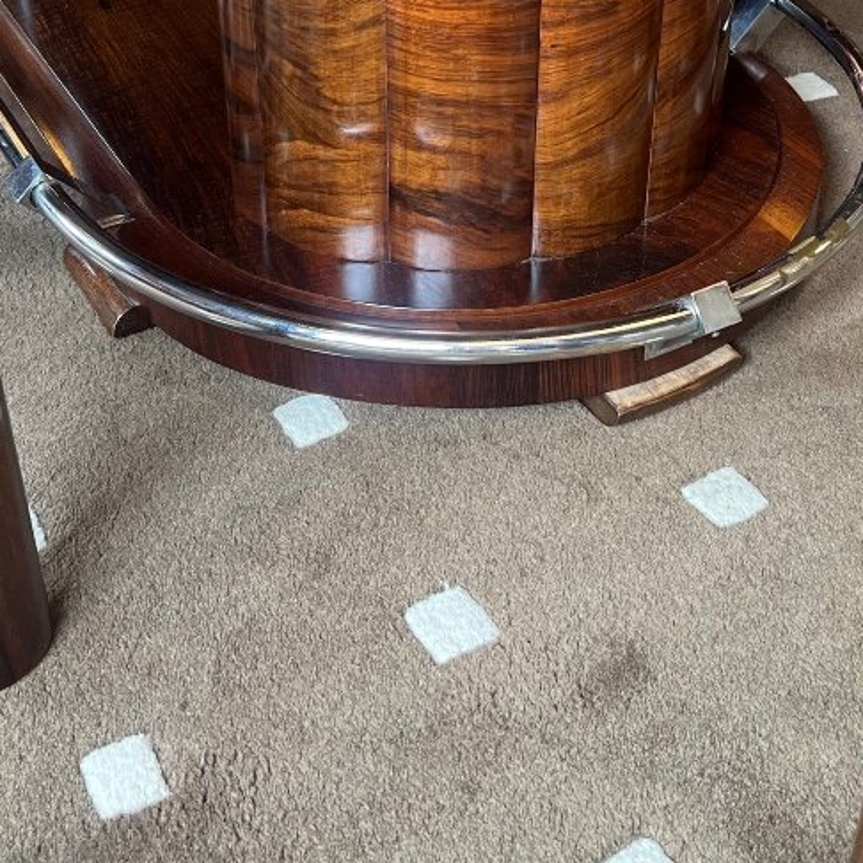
> How far is the chrome trim strip from me, looking through this camera, in meters? No need to be exact. Return JSON.
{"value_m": 1.4}
> please estimate depth for the wooden foot block near (665, 386)
Measure in meters. No need to be exact. Return JSON.
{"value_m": 1.5}
